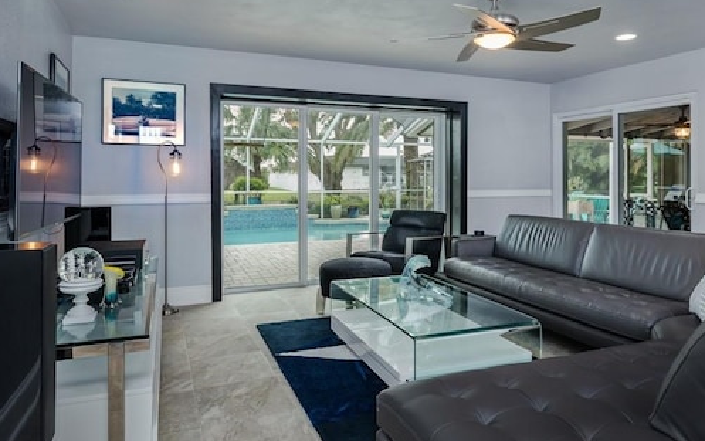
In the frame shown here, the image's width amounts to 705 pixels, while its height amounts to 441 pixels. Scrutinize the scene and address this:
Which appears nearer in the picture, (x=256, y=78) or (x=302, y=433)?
(x=302, y=433)

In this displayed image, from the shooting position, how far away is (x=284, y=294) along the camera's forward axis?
16.7ft

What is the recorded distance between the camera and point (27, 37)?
2841 millimetres

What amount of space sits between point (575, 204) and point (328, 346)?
4.24m

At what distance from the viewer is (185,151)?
15.5 feet

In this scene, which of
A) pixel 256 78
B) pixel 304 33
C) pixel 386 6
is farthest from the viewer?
pixel 256 78

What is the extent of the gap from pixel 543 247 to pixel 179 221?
3.36 metres

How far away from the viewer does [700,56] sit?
4411 mm

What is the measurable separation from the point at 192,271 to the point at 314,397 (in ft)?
8.35

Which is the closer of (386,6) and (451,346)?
(451,346)

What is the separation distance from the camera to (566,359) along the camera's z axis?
196cm

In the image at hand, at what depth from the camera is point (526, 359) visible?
8.12 feet

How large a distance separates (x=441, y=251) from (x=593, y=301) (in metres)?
1.91

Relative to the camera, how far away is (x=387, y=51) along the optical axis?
4.69m

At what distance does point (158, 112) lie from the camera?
4.61 m

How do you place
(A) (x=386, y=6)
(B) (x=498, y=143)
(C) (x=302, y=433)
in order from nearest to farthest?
(C) (x=302, y=433) → (A) (x=386, y=6) → (B) (x=498, y=143)

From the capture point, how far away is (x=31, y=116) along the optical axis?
6.85ft

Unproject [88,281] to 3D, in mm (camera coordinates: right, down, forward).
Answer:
(-1091, 250, 2117)

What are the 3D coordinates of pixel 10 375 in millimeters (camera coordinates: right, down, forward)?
(-873, 394, 1332)

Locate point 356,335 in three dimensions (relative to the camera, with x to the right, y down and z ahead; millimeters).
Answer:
(31, 676, 2928)

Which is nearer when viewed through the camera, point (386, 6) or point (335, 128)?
point (386, 6)

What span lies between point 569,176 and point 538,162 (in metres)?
0.44

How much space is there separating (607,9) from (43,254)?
3.75 metres
